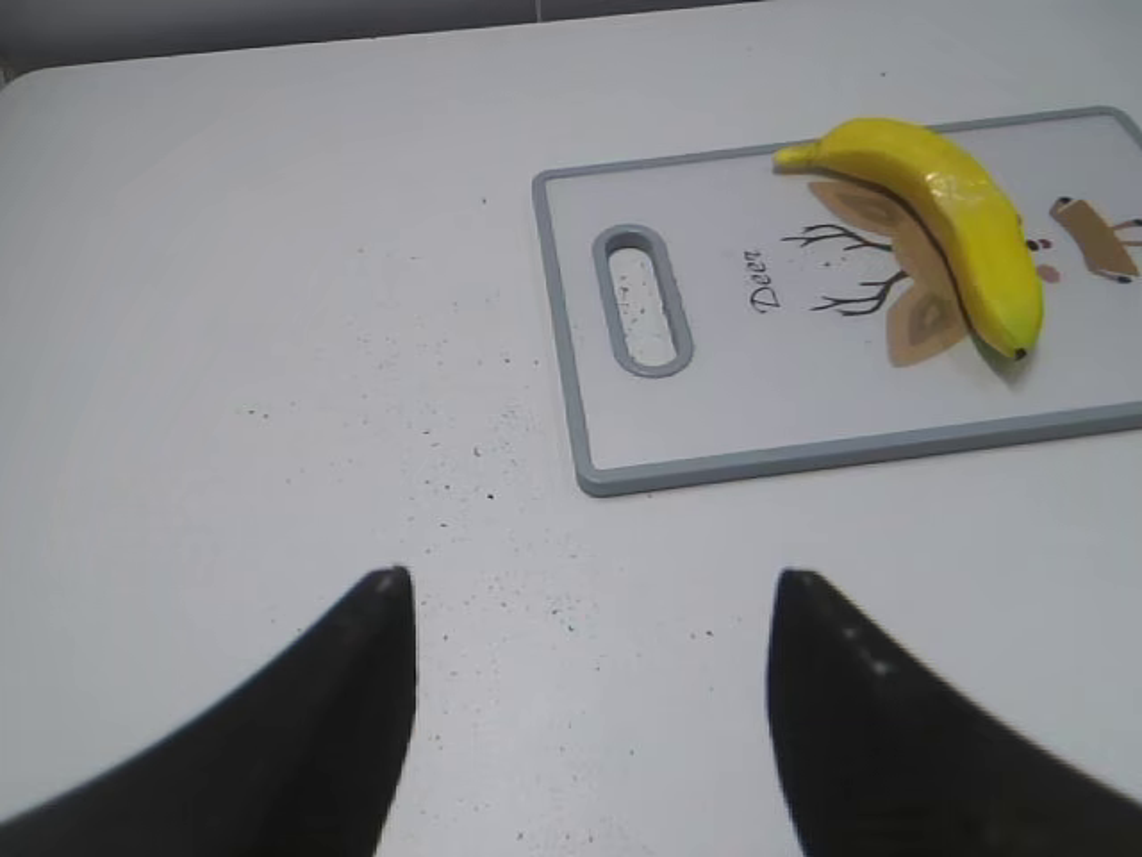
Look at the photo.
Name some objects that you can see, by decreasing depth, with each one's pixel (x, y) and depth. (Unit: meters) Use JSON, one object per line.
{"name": "white cutting board", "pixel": [814, 327], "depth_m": 0.441}
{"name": "yellow banana", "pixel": [978, 231], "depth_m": 0.431}

